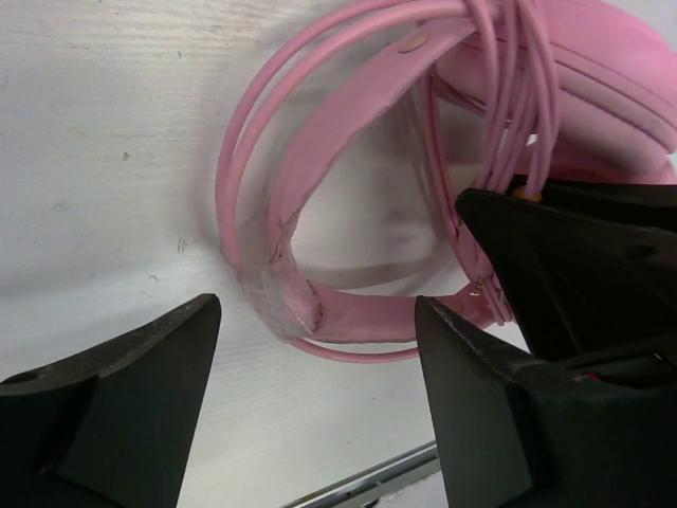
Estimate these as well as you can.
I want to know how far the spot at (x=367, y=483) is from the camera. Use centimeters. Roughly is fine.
33 centimeters
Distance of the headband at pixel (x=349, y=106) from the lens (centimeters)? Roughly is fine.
14 centimeters
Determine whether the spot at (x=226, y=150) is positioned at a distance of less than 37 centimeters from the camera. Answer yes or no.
yes
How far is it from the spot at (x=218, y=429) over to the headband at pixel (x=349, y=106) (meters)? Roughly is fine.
0.19 meters
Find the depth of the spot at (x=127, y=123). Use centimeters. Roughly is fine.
16 centimeters
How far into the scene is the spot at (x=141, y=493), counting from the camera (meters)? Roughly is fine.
0.09 meters
